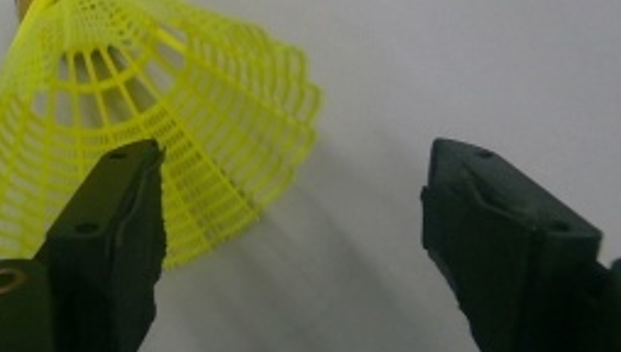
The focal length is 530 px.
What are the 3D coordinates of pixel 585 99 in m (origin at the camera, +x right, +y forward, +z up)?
(0.076, 0.156, 0.022)

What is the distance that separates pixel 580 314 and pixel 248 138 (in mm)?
82

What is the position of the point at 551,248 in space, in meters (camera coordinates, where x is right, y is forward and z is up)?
(0.029, 0.070, -0.009)

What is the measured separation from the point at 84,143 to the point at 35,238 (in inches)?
0.93

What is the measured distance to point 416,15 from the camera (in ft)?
0.509

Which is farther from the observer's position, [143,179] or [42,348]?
[143,179]

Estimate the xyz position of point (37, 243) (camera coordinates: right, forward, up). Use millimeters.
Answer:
(-55, 103, -14)

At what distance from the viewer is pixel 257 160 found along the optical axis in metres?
0.131

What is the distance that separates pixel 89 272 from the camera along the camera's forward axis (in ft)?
0.207

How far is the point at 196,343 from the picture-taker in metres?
0.114

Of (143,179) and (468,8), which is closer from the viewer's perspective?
(143,179)

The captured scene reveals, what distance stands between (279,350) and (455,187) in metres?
0.054

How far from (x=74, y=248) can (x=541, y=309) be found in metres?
0.060

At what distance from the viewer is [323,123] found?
0.138 m

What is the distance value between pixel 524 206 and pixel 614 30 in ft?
0.390

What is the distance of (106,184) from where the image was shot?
7.6 centimetres

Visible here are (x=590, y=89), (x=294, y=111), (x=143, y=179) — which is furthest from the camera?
(x=590, y=89)

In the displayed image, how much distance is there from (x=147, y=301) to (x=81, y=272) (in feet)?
0.059

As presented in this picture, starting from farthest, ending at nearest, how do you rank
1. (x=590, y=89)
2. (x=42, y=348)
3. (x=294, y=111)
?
(x=590, y=89) → (x=294, y=111) → (x=42, y=348)

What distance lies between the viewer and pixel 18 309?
5.5 cm

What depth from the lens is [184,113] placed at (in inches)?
5.13

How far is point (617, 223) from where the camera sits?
14.4cm

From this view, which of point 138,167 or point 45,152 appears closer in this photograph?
point 138,167
